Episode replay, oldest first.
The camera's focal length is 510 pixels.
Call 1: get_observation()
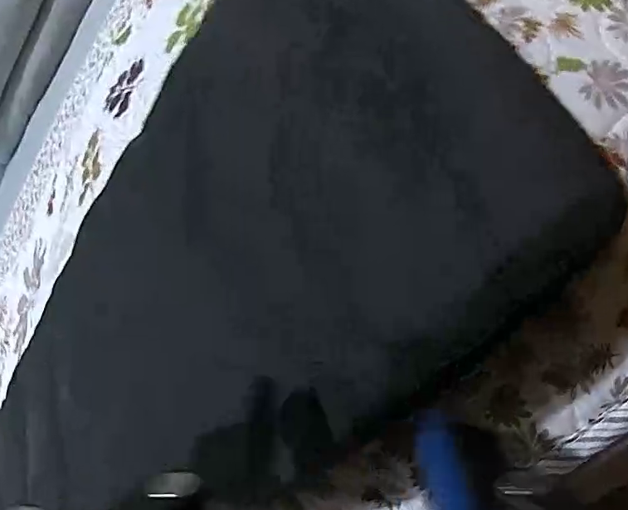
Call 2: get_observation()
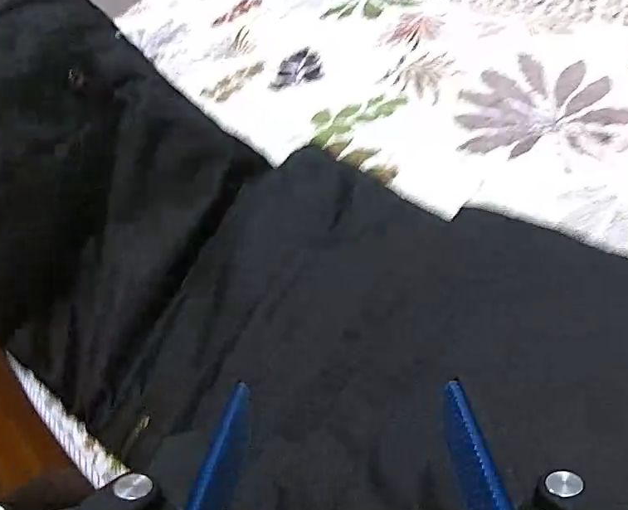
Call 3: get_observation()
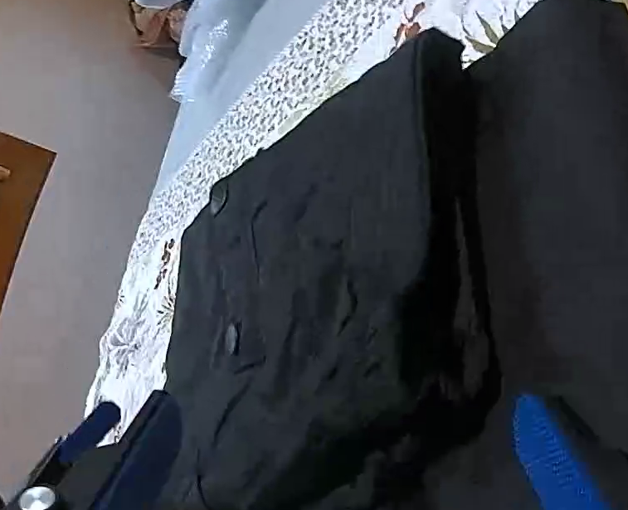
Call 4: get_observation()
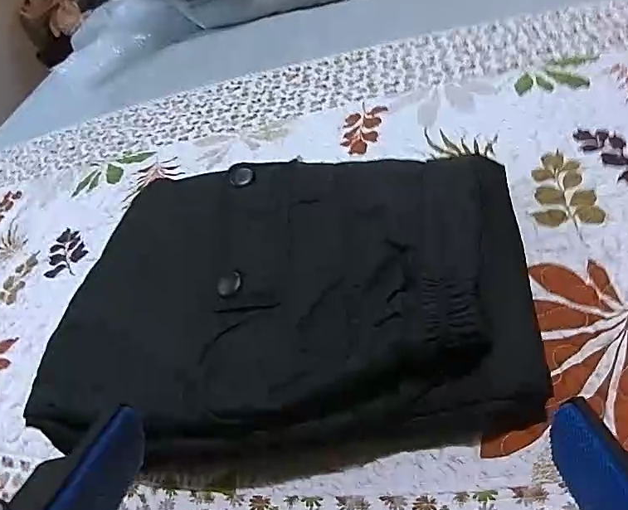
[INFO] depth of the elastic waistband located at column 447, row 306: 10 inches.
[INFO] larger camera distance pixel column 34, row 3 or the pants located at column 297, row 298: Pixel column 34, row 3.
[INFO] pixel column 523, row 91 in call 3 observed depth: 7 inches.
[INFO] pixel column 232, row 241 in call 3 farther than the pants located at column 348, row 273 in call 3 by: 4 inches.
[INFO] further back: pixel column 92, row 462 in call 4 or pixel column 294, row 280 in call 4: Pixel column 294, row 280 in call 4.
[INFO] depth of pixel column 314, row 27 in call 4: 35 inches.
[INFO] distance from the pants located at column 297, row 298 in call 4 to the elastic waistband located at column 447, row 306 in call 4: 4 inches.
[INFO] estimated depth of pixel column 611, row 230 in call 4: 13 inches.
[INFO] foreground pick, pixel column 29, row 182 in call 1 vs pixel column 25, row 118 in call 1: Pixel column 29, row 182 in call 1.
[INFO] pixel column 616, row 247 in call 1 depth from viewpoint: 4 inches.
